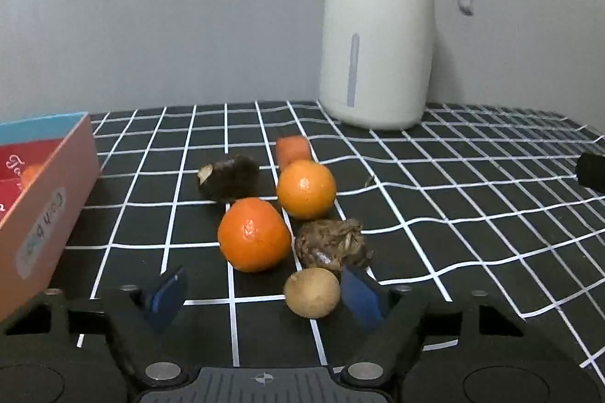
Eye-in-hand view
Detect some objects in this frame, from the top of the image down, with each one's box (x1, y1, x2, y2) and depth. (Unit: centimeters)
- brown dried mushroom: [197, 155, 259, 203], 23.0 cm
- orange fruit: [277, 160, 336, 220], 20.9 cm
- orange fruit: [20, 164, 42, 190], 22.7 cm
- orange fruit: [217, 197, 291, 273], 16.8 cm
- brown dried mushroom: [294, 219, 371, 272], 17.0 cm
- small beige potato: [284, 267, 341, 319], 14.5 cm

